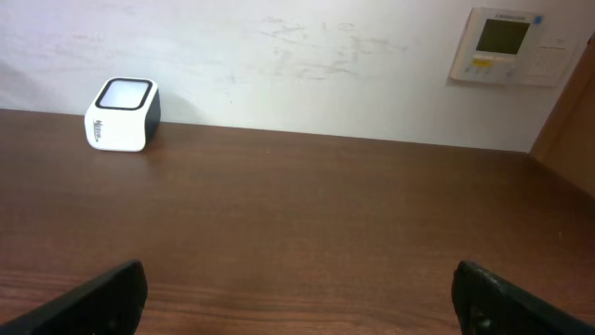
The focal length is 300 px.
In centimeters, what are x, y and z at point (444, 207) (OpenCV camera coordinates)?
(22.4, 6.2, 44.9)

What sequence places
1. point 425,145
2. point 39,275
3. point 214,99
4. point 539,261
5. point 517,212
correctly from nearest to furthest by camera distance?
point 39,275 < point 539,261 < point 517,212 < point 214,99 < point 425,145

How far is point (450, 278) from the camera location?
1.070 ft

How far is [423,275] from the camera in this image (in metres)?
0.324

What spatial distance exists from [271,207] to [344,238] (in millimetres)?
105

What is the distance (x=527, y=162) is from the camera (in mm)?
642

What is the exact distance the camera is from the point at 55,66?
1.847ft

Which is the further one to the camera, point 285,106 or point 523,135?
point 523,135

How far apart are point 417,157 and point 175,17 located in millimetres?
523

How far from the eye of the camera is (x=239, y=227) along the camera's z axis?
0.362 meters

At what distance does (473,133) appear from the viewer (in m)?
0.678

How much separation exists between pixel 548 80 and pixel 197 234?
2.460 feet

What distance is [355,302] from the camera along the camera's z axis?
287 mm

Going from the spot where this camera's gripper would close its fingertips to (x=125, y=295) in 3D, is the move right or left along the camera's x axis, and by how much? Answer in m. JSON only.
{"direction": "left", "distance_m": 0.048}

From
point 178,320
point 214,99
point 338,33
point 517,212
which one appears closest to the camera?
point 178,320

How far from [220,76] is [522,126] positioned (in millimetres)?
672

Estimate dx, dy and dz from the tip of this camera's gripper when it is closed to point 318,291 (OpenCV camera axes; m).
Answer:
(0.023, 0.087, 0.198)

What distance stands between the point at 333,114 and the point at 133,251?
0.454 meters

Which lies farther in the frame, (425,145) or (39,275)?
(425,145)

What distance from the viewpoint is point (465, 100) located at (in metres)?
0.640

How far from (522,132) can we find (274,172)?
595 millimetres

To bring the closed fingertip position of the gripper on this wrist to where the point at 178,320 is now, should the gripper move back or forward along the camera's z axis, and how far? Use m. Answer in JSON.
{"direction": "forward", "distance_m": 0.158}

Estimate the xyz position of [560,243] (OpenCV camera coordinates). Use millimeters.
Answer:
(358, 104, 403)

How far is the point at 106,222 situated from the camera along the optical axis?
346mm

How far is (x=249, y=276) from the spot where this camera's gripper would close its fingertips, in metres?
0.223

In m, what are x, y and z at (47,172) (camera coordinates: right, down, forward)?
(-0.348, 0.009, 0.421)

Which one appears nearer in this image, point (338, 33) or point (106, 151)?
point (106, 151)
